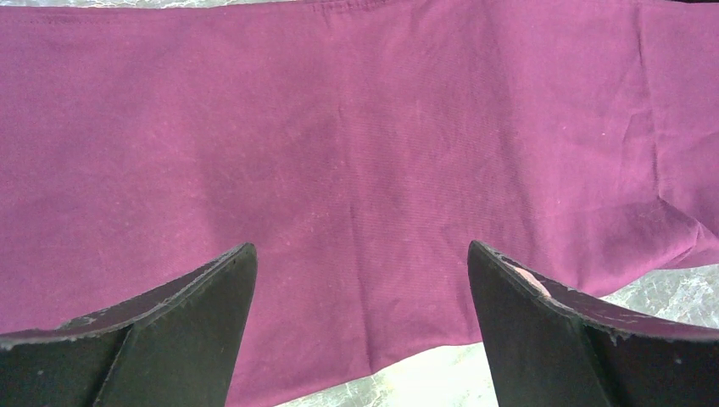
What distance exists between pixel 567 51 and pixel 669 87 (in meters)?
0.115

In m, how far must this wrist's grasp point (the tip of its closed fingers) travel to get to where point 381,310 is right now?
0.164

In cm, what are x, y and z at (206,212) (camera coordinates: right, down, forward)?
(-11.6, 0.6, 26.7)

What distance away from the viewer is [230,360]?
0.119m

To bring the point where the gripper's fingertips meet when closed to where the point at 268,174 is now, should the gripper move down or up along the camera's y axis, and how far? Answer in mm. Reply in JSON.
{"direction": "up", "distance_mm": 42}

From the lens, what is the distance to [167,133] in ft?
0.858

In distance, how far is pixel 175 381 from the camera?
85mm

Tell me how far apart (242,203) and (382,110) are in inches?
5.20

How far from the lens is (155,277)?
255mm

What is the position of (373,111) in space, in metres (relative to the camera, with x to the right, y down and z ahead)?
(0.006, -0.075, 0.296)

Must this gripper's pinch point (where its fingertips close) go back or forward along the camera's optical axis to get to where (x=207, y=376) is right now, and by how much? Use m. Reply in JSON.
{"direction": "back", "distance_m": 0.048}

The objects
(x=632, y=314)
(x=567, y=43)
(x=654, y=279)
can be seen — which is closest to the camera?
(x=632, y=314)

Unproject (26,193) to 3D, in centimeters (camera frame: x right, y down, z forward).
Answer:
(-22.1, -0.7, 23.7)

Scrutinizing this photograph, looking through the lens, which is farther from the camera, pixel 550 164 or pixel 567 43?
pixel 567 43

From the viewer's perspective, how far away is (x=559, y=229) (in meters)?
0.274

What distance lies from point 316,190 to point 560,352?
231 millimetres

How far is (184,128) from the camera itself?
265 mm

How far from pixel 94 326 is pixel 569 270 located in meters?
0.287

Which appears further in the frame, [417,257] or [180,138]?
[417,257]

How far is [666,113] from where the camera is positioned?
1.118 ft

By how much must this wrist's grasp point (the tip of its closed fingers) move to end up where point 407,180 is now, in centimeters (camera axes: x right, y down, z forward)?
(3.6, -3.8, 14.9)

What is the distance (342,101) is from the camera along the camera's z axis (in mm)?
294

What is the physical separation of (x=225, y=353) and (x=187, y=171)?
187 millimetres

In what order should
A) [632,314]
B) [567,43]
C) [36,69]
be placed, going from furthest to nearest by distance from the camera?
[567,43] > [36,69] > [632,314]

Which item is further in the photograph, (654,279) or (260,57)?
(654,279)

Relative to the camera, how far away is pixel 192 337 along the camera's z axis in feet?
0.306

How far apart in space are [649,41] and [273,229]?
1.257ft
